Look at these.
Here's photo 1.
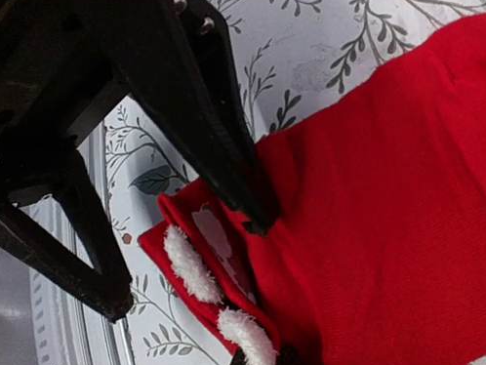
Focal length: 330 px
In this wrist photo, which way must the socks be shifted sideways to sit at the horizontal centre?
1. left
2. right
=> 1
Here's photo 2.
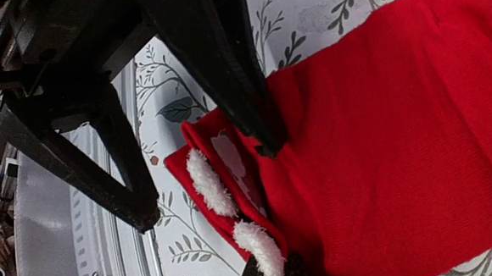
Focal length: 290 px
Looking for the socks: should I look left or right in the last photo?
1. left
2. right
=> 2
